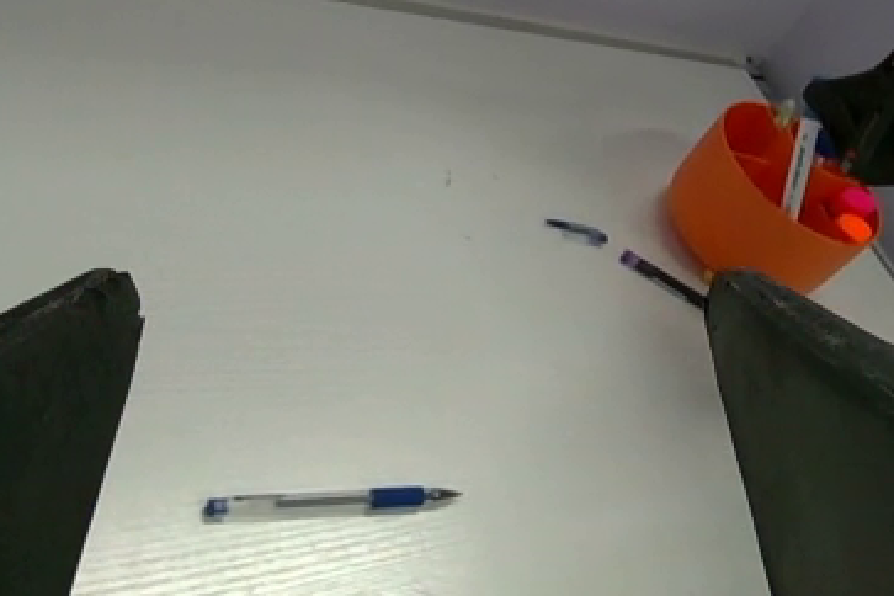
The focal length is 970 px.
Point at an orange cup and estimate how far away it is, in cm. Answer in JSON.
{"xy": [727, 185], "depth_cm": 71.1}
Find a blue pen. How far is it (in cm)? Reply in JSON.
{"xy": [262, 506], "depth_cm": 46.3}
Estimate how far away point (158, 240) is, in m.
0.54
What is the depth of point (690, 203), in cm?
74.4
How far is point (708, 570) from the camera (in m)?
0.56
